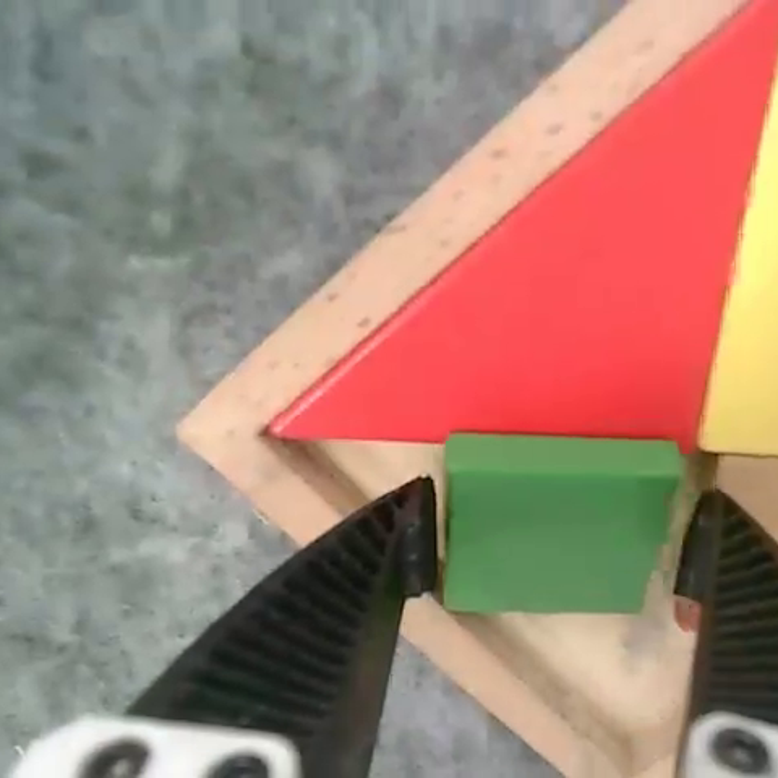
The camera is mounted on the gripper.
Input: If the left and right halves of the photo were swapped, would the red triangle end up in the right half?
Output: no
Input: If the camera pans steadily, which direction, right or left, keeps the green square block at pixel (x=561, y=522) in view the longest?
Output: right
Input: With col = 1 - int(2 * x / width), which index would the red triangle get, column 0 or column 1?
Output: column 0
